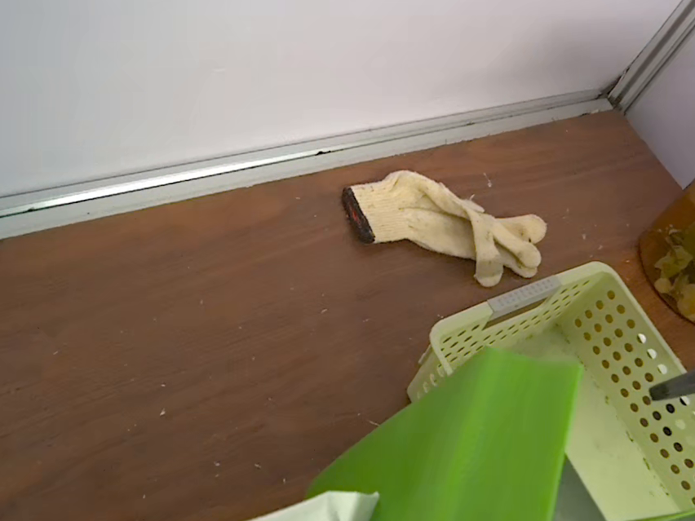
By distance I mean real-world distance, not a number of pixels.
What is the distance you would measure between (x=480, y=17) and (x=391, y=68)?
0.101 meters

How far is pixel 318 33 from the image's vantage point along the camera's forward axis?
1.588 feet

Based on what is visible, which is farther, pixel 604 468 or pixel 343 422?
pixel 604 468

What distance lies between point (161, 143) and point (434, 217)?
0.260 m

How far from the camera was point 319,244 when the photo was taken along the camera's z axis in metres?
0.515

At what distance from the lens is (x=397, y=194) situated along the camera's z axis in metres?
0.552

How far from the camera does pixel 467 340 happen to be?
1.480 ft

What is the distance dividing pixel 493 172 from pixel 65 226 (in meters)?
0.436

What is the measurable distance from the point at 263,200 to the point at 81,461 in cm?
25.5

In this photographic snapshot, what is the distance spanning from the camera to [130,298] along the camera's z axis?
0.440 m

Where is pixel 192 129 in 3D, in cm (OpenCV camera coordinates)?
(-13.4, -10.4, 50.1)

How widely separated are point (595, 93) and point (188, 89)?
1.920 ft

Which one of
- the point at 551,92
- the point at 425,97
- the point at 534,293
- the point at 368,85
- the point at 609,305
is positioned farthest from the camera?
the point at 551,92

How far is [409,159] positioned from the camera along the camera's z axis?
0.608 metres

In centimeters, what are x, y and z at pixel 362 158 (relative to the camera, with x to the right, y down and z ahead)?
(1.8, -9.7, 58.8)

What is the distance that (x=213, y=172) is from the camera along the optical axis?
0.524m

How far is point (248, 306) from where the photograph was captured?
1.514 ft

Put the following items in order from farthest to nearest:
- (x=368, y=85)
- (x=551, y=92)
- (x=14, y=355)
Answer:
(x=551, y=92) → (x=368, y=85) → (x=14, y=355)

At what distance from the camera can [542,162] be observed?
26.32 inches

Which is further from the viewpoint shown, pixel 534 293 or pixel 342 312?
pixel 342 312

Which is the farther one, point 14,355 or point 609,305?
point 609,305

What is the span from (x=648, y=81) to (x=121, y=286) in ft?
2.359

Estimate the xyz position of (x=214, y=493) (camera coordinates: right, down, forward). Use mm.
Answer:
(-92, 153, 376)
